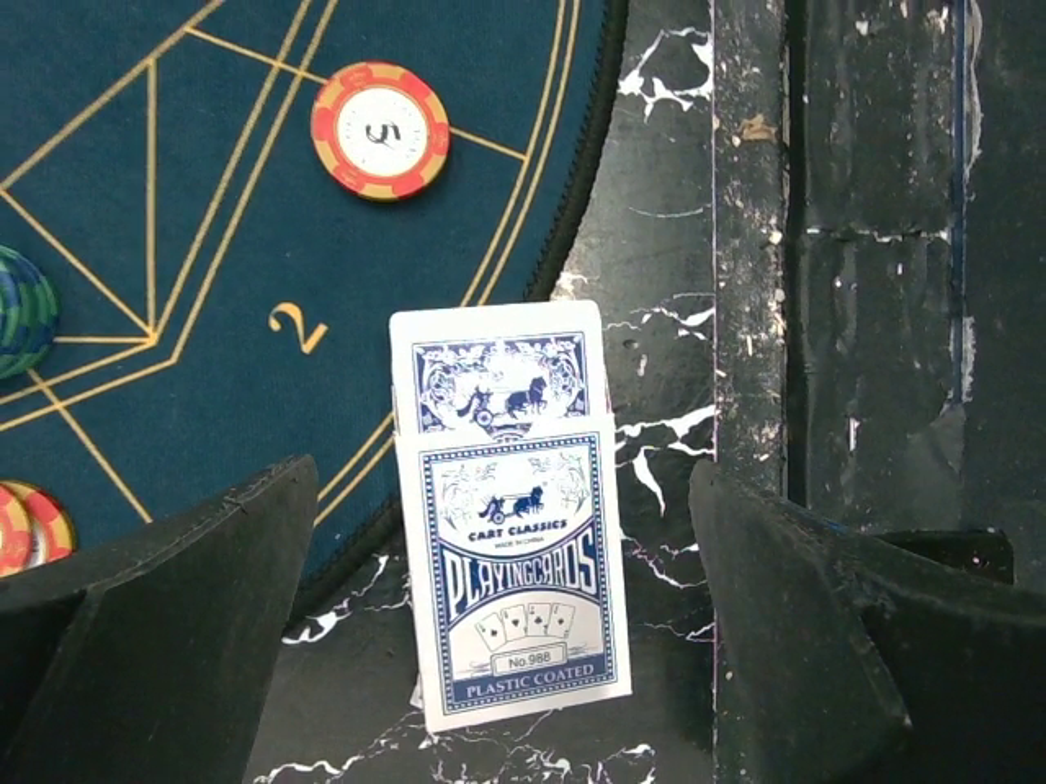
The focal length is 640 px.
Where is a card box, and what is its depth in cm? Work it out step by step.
Position in the image: (510, 539)
Opposite edges: (491, 307), (532, 713)
Size in pixels = sqrt((532 - 491)^2 + (713 - 307)^2) = 408 px
Physical size: about 12.4 cm
Distance = focal length * physical size / size in pixels = 640 * 12.4 / 408 = 19.5 cm
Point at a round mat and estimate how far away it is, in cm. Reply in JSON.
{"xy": [196, 245], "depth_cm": 19.2}
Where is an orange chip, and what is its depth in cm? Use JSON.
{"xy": [381, 129], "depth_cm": 19.0}
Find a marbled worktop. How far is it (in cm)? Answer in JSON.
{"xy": [654, 196], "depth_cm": 21.9}
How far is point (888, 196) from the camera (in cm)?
23.6
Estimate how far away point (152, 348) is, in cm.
19.0
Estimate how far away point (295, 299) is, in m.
0.196
